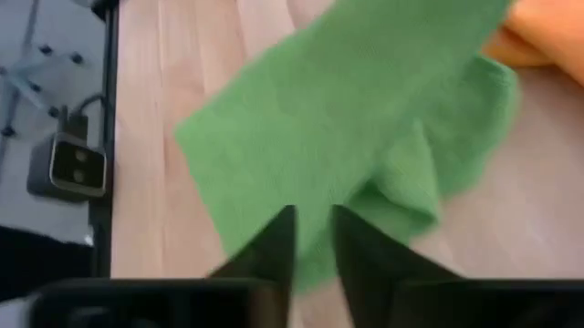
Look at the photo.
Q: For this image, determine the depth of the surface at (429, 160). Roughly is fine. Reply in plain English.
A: Estimated at 164 mm.
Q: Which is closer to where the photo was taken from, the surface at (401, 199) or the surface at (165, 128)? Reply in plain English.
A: The surface at (401, 199) is closer.
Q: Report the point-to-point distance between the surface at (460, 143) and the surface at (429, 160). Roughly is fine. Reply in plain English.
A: It's about 23 mm.
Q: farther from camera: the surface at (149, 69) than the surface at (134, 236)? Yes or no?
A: yes
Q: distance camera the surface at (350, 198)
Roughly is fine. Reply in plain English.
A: Looks like 177 mm.
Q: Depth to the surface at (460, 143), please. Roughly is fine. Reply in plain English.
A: The surface at (460, 143) sits about 169 mm away.
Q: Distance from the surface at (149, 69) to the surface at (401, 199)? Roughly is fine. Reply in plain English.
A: About 280 mm, straight-line.
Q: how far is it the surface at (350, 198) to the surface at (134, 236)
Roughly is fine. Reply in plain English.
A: Roughly 179 mm in a straight line.
